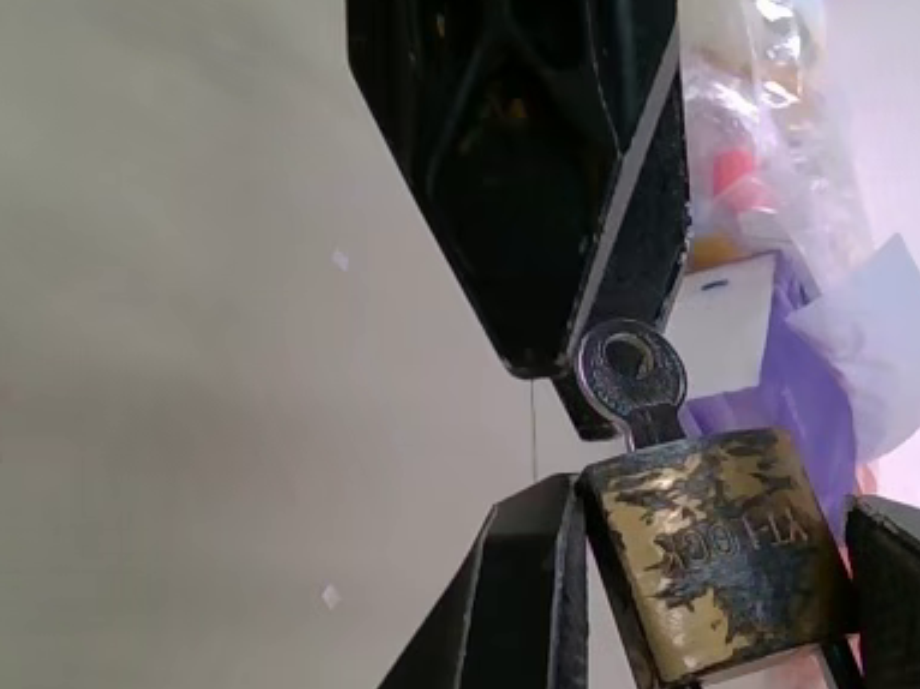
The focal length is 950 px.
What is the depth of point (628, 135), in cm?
8.7
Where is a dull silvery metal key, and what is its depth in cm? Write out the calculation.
Location: (712, 536)
Opposite edges: (618, 620), (838, 550)
Apparent span = sqrt((838 - 618)^2 + (620 - 550)^2) = 231 px
Real span: about 2.4 cm
Depth = focal length * real span / apparent span = 950 * 2.4 / 231 = 9.9 cm
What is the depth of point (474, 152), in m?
0.090
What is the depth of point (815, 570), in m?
0.096
